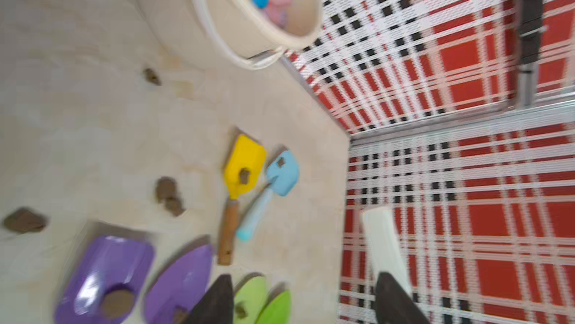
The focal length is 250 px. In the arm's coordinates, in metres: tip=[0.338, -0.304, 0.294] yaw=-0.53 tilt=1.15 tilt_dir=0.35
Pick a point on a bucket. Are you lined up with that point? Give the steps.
Bucket: pixel (175, 2)
Going straight down, the gripper lands at: (74, 254)
Offset right in the image ~ 0.010 m
Offset up in the image ~ 0.250 m
Image right, in the arm's axes = (cos(yaw), sin(yaw)) = (cos(-0.53), sin(-0.53)) = (0.863, -0.506)
Image up, in the arm's axes = (-sin(yaw), cos(yaw)) = (0.506, 0.863)
Move = offset right * image right + offset up * image up = 0.010 * (0.863, -0.506) + 0.250 * (0.506, 0.863) = (0.135, 0.211) m
Target = tip + move = (0.338, -0.304) + (0.135, 0.211) = (0.473, -0.093) m
Length of the move = sqrt(0.135**2 + 0.211**2) = 0.250 m
Lined up (within 0.02 m)? 0.250 >= 0.02, so no
